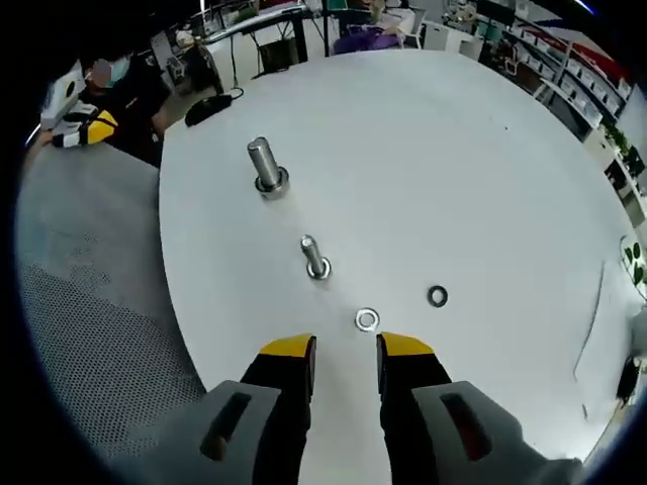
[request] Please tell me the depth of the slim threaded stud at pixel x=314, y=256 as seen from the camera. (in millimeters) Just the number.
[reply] 143
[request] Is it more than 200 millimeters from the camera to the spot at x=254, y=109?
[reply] yes
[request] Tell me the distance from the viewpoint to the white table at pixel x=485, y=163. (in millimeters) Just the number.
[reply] 236
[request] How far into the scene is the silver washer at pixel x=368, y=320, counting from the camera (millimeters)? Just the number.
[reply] 162
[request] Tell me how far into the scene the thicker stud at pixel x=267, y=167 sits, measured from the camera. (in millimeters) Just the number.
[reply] 183
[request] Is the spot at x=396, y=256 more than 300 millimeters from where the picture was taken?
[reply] no
